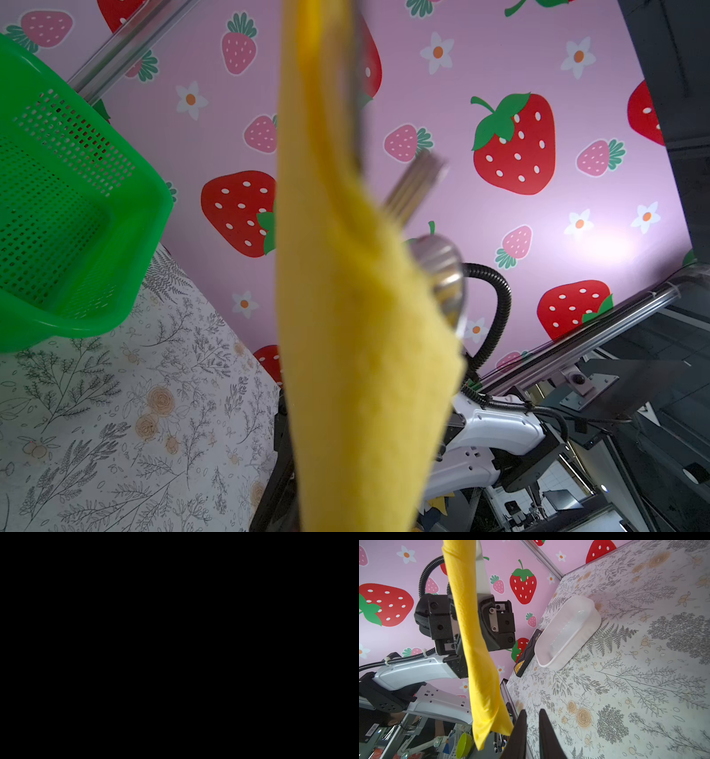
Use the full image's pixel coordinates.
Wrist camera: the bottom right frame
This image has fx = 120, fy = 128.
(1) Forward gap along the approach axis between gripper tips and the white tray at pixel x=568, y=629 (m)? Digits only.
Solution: 0.395
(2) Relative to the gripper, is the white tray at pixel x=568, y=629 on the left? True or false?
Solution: False.
